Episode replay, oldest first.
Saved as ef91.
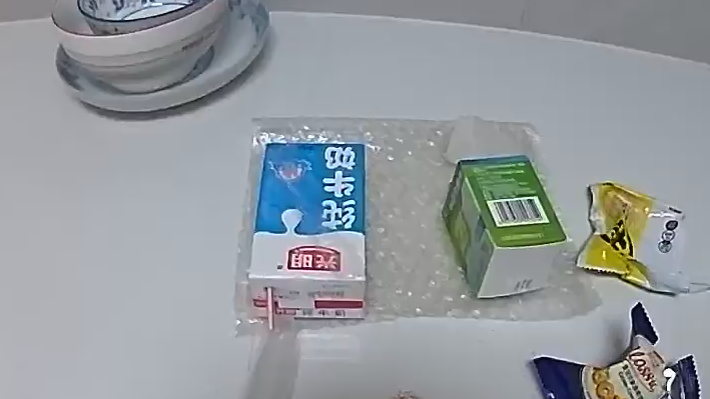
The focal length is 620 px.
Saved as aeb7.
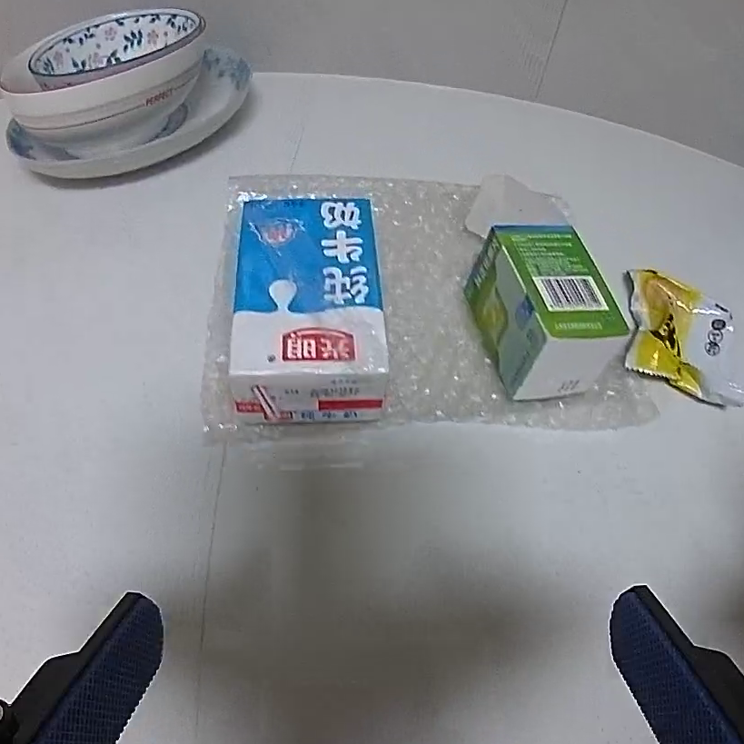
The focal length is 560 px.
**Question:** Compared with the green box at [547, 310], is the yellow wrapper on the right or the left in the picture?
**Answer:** right

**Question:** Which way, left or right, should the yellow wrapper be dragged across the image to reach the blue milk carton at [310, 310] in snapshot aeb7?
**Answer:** left

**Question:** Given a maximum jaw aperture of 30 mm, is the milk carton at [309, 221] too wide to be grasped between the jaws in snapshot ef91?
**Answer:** yes

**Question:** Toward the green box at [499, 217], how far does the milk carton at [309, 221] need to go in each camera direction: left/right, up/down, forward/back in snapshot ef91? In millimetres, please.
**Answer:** 109 right, then 2 up, then 5 forward

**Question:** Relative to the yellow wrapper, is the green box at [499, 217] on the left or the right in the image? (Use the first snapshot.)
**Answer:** left

